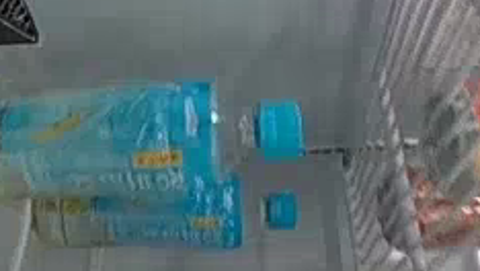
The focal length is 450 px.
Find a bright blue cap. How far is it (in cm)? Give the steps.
Pixel: (280, 142)
Endpoints: (280, 101), (280, 159)
Apparent size = 159 - 101 = 58 px
Physical size ≈ 3.0 cm
Distance from the camera = focal length × physical size / apparent size = 450 × 3.0 / 58 = 23.3 cm
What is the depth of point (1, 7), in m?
0.152
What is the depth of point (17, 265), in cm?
32.9
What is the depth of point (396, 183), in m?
0.314
